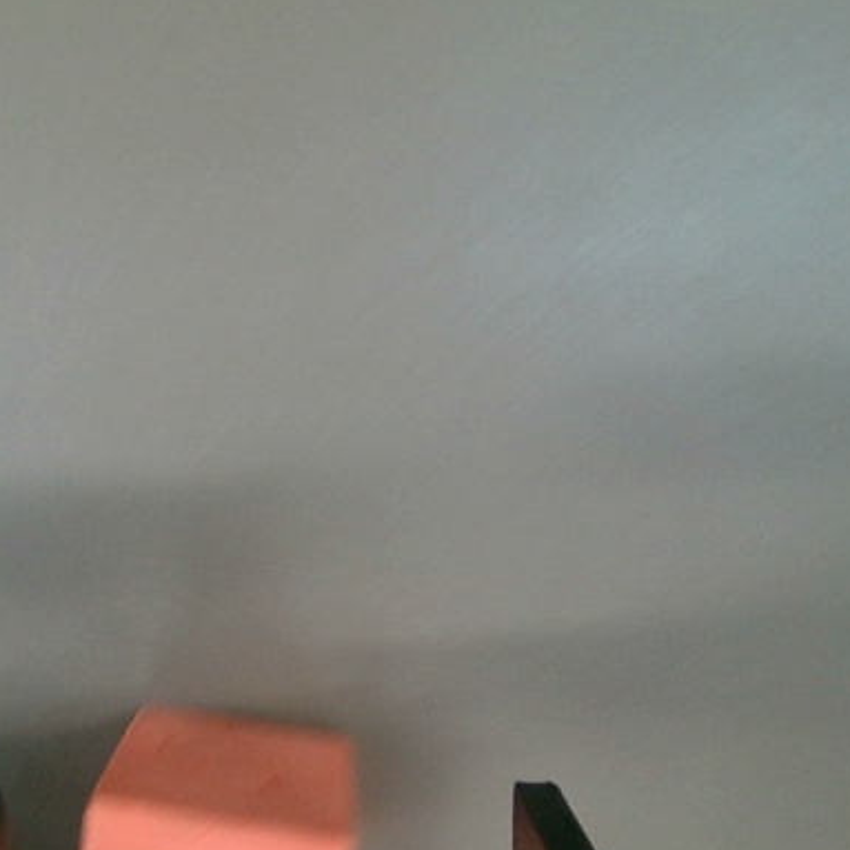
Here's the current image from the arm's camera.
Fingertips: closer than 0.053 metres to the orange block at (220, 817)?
yes

